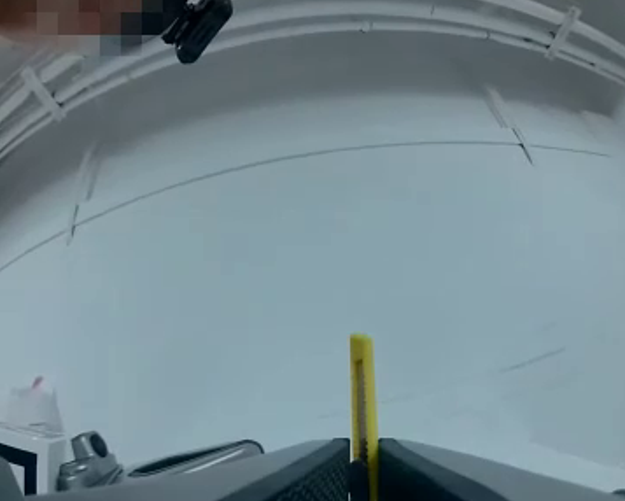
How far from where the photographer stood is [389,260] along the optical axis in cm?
95.3

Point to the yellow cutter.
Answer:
[363, 403]

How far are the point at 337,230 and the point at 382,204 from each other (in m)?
0.22

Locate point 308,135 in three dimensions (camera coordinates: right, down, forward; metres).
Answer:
(-0.027, -0.552, 1.281)

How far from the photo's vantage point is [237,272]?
1.01 metres

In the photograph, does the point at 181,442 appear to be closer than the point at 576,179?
Yes

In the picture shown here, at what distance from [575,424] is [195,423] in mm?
1458

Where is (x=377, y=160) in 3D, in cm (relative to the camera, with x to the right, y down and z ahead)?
(27.8, -41.2, 116.9)

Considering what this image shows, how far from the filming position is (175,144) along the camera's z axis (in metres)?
1.40

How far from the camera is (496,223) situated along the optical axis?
0.97m

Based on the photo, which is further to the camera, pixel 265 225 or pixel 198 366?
pixel 265 225

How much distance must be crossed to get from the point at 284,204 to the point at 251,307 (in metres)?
0.44

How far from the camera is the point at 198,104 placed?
153.6 cm

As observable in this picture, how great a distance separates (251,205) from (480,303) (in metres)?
0.99

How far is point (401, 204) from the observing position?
3.458 feet

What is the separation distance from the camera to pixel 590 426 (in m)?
0.53

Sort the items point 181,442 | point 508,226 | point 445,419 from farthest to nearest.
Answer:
point 508,226, point 181,442, point 445,419

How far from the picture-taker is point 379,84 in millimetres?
1424
